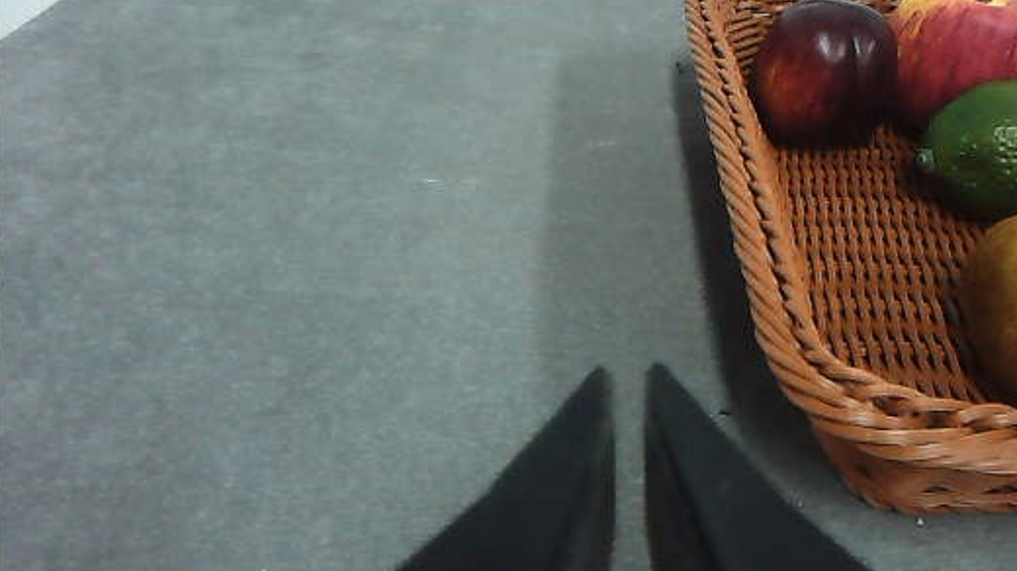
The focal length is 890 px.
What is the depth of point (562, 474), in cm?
9.2
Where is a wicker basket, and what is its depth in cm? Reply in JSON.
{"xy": [853, 255], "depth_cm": 33.3}
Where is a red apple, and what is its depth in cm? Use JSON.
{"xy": [822, 69], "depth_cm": 36.6}
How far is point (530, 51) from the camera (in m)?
0.481
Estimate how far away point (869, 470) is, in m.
0.235
